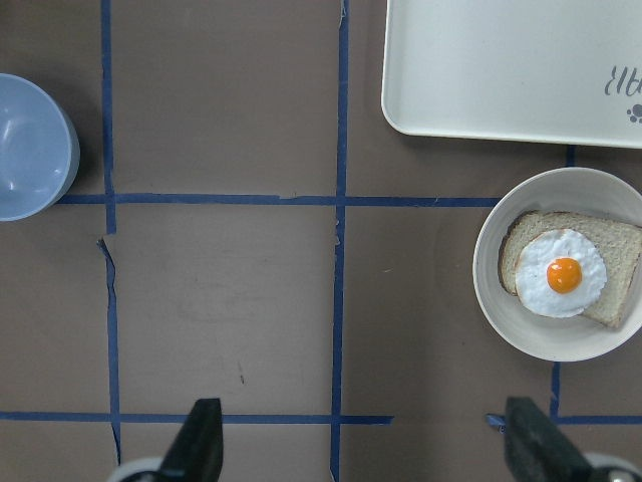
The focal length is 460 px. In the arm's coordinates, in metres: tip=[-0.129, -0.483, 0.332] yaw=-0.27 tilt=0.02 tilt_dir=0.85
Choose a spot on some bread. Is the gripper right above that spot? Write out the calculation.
Bread: pixel (616, 240)
Where the gripper would land: (332, 269)
Gap right in the image ≈ 0.293 m
Gap up in the image ≈ 0.030 m
Image right, in the arm's axes = (cos(yaw), sin(yaw)) = (cos(-0.27), sin(-0.27)) = (0.964, -0.267)
Image up, in the arm's axes = (-sin(yaw), cos(yaw)) = (0.267, 0.964)
Move = gap right · image right + gap up · image up = 0.293 · (0.964, -0.267) + 0.030 · (0.267, 0.964) = (0.290, -0.049) m
Target = tip + move = (-0.129, -0.483) + (0.290, -0.049) = (0.161, -0.532) m
Length of the move = √(0.290² + (-0.049)²) = 0.294 m
Lined up (within 0.02 m)? 0.294 ≥ 0.02, so no
